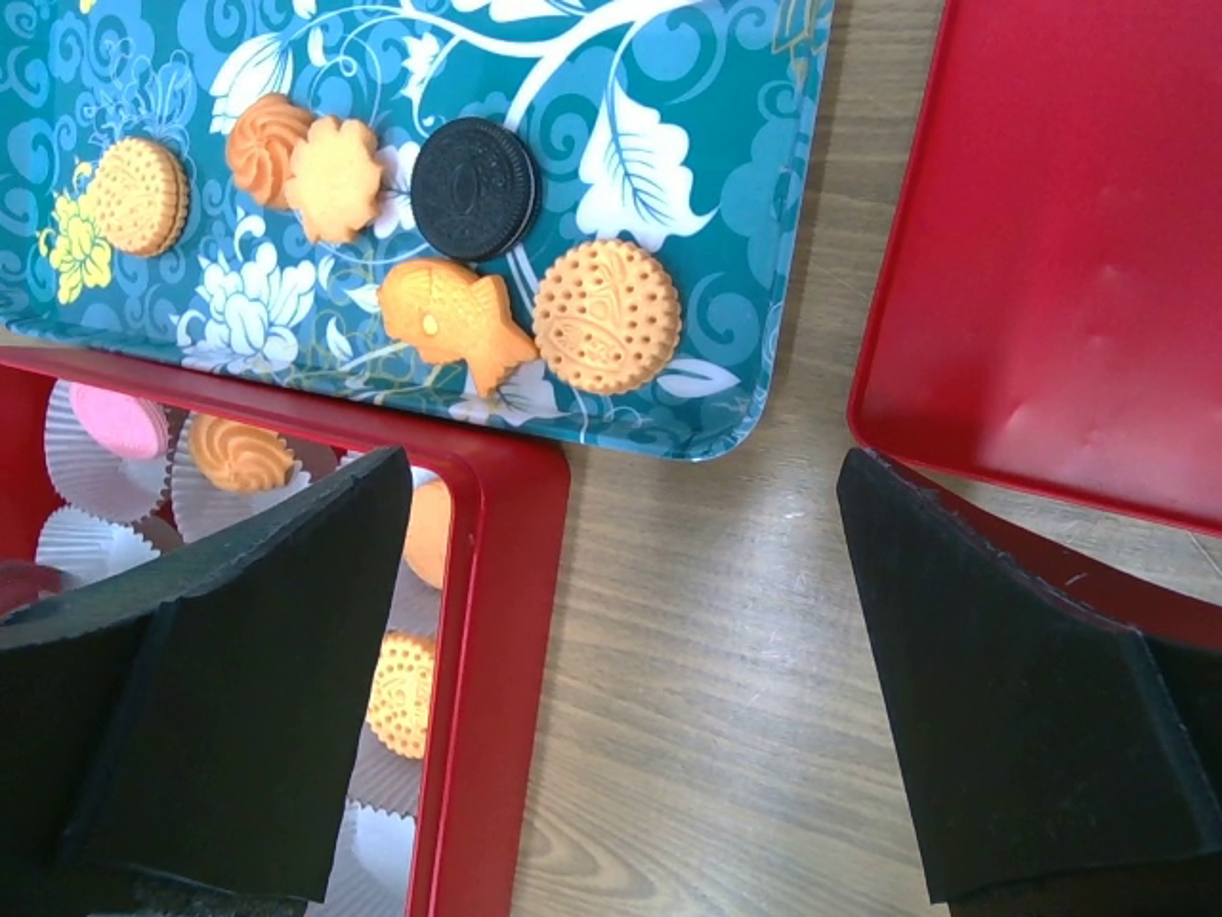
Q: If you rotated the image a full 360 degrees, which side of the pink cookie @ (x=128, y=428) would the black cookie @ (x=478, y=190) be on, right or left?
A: right
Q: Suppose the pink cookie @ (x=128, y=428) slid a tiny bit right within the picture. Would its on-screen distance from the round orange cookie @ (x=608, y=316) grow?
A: no
